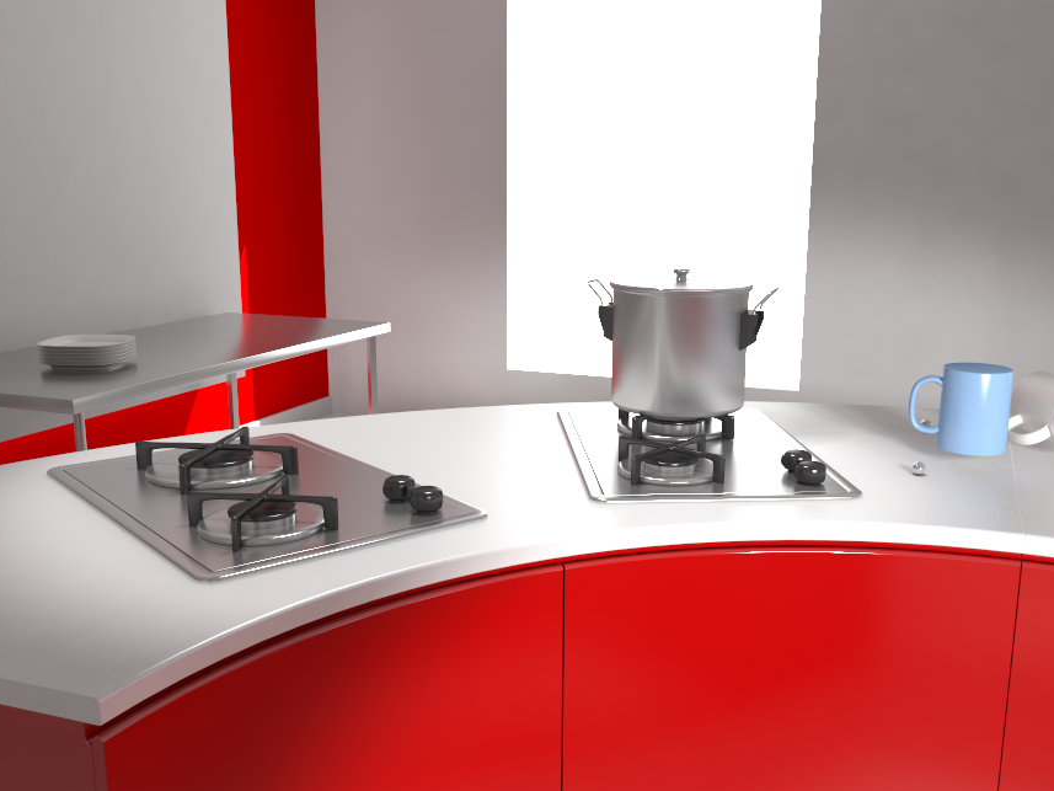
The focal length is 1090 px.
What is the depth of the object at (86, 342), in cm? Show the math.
Edge pixels: (38, 342), (135, 340)
True size ≈ 27.1 cm
Size in the image = √((135 − 38)² + (342 − 340)²) = 97 px
Depth = focal length × true size / size in the image = 1090 × 27.1 / 97 = 304.5 cm
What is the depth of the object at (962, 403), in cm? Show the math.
Edge pixels: (908, 409), (1009, 409)
True size ≈ 12.2 cm
Size in the image = 1009 − 908 = 101 px
Depth = focal length × true size / size in the image = 1090 × 12.2 / 101 = 131.7 cm
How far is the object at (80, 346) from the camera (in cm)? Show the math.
Edge pixels: (38, 344), (135, 344)
True size ≈ 27.3 cm
Size in the image = 135 − 38 = 97 px
Depth = focal length × true size / size in the image = 1090 × 27.3 / 97 = 306.8 cm
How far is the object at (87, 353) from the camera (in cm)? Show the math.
Edge pixels: (39, 354), (136, 356)
True size ≈ 27.2 cm
Size in the image = √((136 − 39)² + (356 − 354)²) = 97 px
Depth = focal length × true size / size in the image = 1090 × 27.2 / 97 = 305.6 cm
